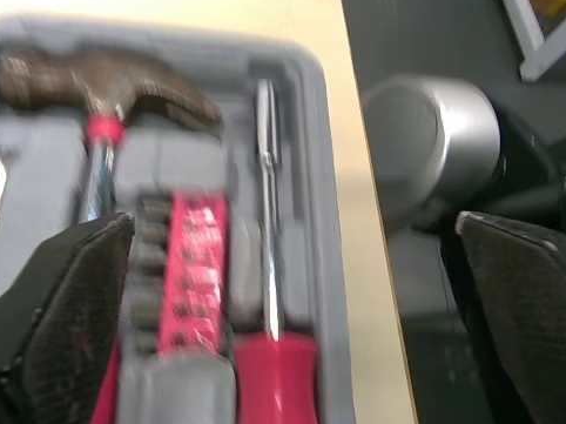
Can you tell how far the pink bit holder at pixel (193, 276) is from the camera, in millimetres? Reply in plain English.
About 129 millimetres.
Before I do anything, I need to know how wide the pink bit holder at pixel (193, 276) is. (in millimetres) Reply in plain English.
Just about 17 millimetres.
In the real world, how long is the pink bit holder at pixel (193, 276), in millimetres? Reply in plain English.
Approximately 44 millimetres.
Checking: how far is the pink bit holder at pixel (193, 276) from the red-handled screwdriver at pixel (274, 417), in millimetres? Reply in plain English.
approx 42 millimetres
